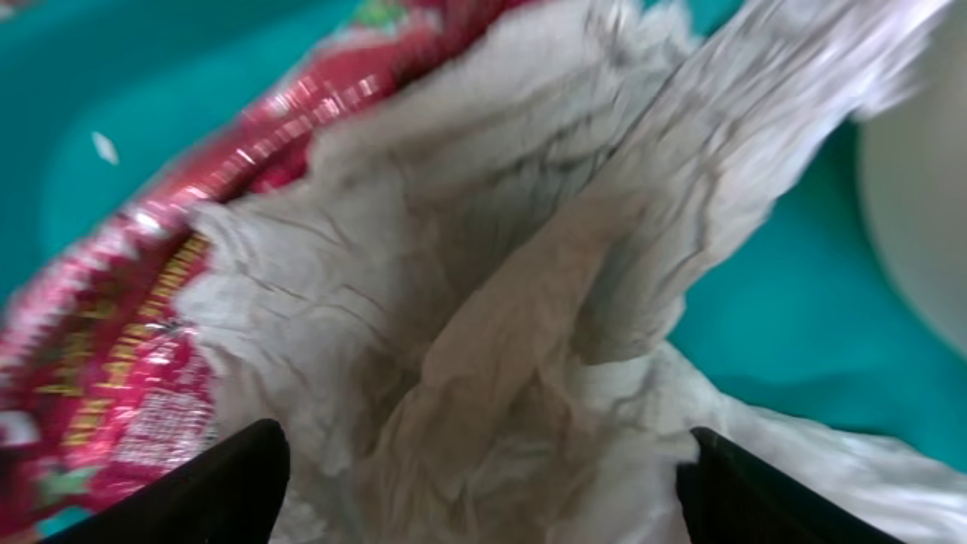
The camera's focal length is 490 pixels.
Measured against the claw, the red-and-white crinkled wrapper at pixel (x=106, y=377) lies left.
